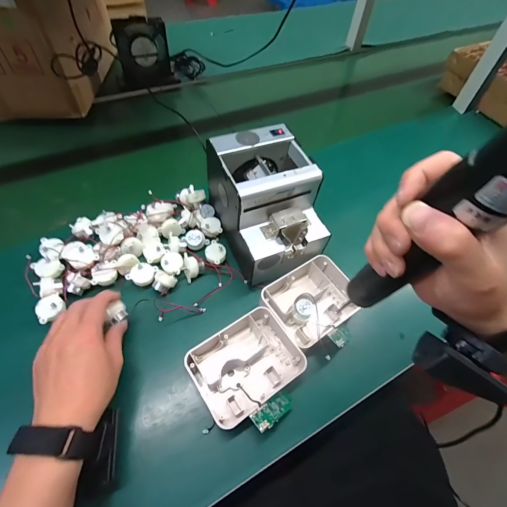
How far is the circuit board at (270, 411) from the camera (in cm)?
34.3
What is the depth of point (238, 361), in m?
0.357
